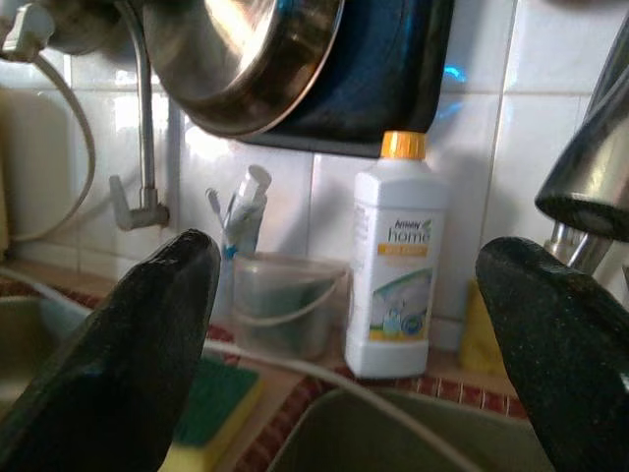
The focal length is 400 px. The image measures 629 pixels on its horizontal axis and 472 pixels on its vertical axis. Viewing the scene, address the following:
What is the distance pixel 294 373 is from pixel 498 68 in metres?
0.345

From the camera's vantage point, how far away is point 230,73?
0.381 metres

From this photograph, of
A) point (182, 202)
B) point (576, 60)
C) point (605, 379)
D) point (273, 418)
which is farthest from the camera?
point (182, 202)

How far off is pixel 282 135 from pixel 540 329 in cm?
38.2

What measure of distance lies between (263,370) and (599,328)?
1.107 feet

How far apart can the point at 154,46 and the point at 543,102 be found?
0.404m

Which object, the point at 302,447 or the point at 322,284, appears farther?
the point at 322,284

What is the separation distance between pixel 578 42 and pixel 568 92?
0.042 meters

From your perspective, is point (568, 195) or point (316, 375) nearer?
point (568, 195)

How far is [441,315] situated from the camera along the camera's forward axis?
42.7 cm

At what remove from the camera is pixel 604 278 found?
0.313m

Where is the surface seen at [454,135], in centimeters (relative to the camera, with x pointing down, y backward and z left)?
(-9.5, -39.9, -14.2)

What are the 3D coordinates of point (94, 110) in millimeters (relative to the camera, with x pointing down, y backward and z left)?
(-167, -557, 307)

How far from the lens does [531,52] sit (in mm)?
365

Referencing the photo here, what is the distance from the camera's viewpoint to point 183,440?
243mm

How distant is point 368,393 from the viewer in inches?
13.81

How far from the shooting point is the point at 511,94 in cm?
37.6

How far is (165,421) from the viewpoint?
0.070m

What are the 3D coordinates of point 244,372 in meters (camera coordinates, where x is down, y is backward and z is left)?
(0.114, -0.317, 0.056)

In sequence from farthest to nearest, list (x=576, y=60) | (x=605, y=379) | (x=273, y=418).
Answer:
(x=576, y=60) > (x=273, y=418) > (x=605, y=379)

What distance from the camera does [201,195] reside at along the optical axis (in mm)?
515

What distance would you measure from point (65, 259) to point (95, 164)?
16.8 cm

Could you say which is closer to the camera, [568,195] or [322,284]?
[568,195]
